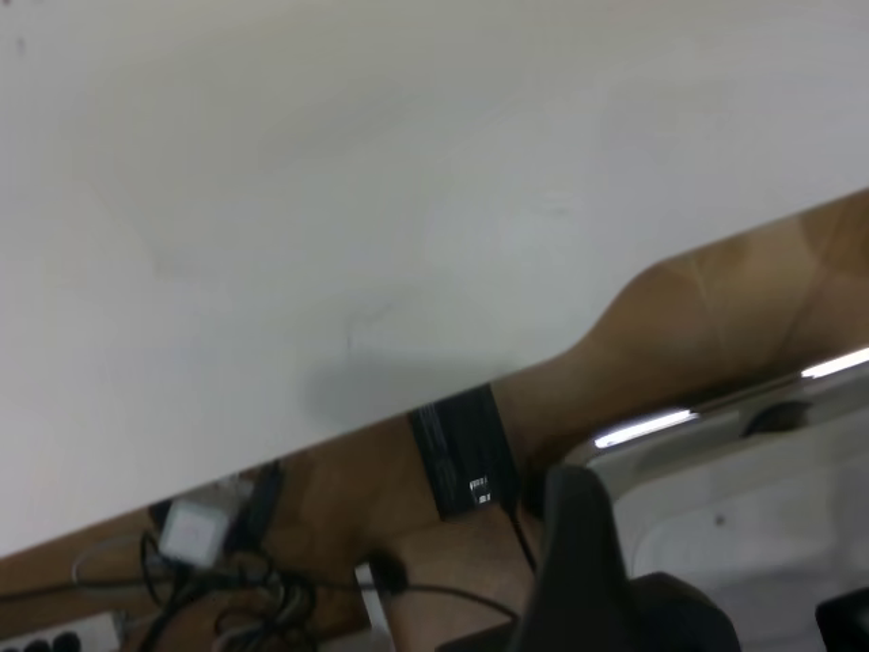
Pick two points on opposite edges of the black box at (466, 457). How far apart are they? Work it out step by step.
True size ≈ 15.5 cm
Edge pixels: (425, 471), (509, 444)
Apparent size = √((509 − 425)² + (471 − 444)²) = 88 px
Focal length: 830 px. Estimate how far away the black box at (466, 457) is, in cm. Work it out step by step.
Distance = focal length × true size ÷ apparent size = 830 × 15.5 ÷ 88 = 146.2 cm
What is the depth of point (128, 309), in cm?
37.1
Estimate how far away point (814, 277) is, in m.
1.402
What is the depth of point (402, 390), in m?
0.373
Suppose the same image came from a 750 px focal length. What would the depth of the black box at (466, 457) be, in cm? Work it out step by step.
Distance = focal length × true size ÷ apparent size = 750 × 15.5 ÷ 88 = 132.1 cm
